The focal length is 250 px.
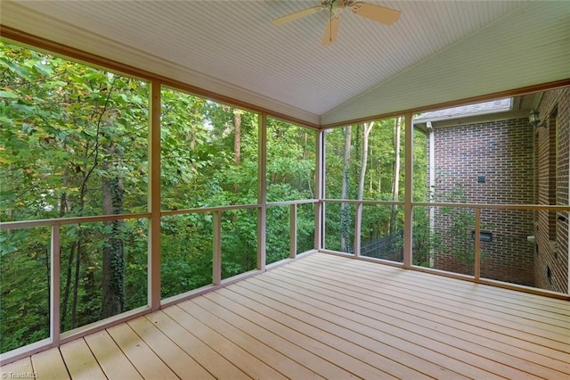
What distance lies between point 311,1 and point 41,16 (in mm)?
2236

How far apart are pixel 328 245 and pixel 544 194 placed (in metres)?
4.81

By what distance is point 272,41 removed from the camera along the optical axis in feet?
9.33

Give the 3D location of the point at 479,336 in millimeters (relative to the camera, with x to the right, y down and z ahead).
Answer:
(1647, 1240, 2148)

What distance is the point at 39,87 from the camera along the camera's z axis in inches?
119

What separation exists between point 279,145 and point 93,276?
4.64 m

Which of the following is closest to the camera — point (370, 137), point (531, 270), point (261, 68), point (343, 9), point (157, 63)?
point (343, 9)

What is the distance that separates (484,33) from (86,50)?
4534mm

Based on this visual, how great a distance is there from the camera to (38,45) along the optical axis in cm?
202

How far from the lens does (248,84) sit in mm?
3422

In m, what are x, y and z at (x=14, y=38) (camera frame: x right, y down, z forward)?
(-2.05, -1.14, 1.92)

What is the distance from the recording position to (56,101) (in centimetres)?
319

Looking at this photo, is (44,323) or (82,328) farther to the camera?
(44,323)

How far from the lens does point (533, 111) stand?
4762 millimetres

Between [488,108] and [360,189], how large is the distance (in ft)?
12.2

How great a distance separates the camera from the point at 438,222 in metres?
6.12

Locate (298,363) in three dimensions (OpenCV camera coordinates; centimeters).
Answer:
(10, 126, 184)

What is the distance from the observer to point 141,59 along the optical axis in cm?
252

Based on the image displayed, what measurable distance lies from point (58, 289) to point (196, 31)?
102 inches

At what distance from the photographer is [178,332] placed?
226cm

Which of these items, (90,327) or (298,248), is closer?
(90,327)

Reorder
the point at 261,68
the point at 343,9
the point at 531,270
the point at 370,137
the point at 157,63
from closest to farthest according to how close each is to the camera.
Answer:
the point at 343,9 → the point at 157,63 → the point at 261,68 → the point at 531,270 → the point at 370,137
